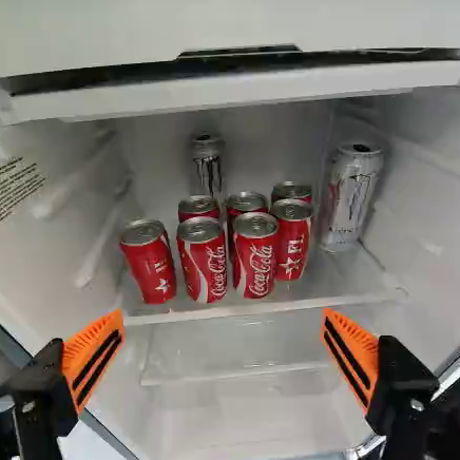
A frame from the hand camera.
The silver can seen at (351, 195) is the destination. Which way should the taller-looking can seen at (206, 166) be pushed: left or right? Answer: right
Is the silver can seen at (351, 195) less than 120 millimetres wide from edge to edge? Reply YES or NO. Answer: YES
